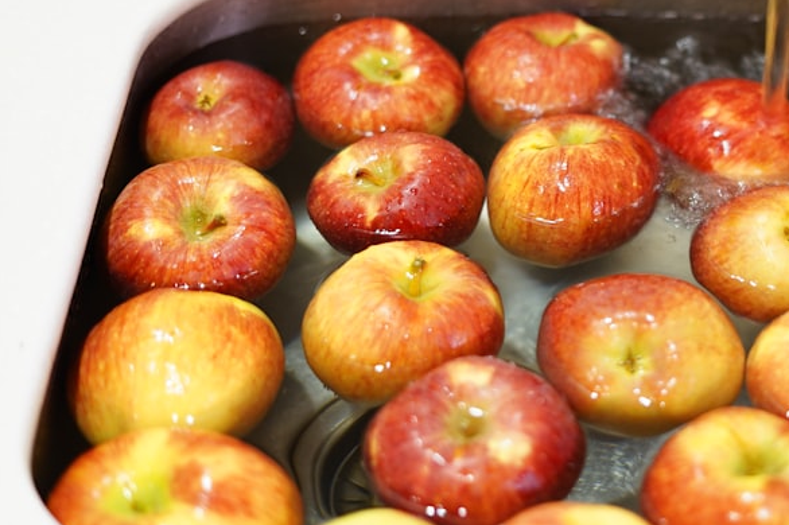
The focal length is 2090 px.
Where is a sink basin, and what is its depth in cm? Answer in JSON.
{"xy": [661, 53], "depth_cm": 91.1}
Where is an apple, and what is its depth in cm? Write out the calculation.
Location: (182, 505)
Edges: (55, 486), (300, 521)
Apparent span = √((300 - 55)² + (521 - 486)²) = 247 px
Actual span ≈ 8.2 cm
Depth = focal length · actual span / apparent span = 2090 · 8.2 / 247 = 69.4 cm
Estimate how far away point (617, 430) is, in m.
0.768
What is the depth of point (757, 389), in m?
0.766
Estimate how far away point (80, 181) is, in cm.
78.4
